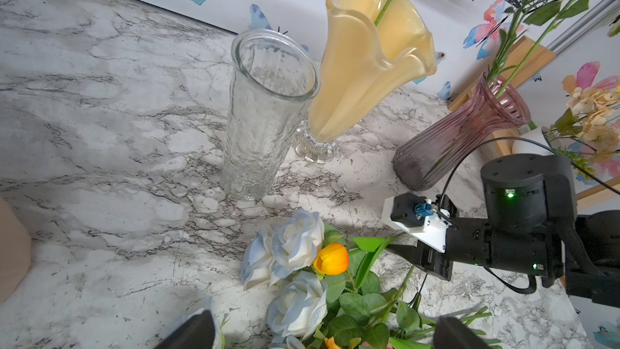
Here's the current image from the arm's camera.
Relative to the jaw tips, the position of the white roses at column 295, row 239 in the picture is higher.
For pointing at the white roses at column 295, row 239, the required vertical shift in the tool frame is down.
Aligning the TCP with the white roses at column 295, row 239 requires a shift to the left.
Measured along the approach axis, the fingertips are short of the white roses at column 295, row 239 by 140 mm.
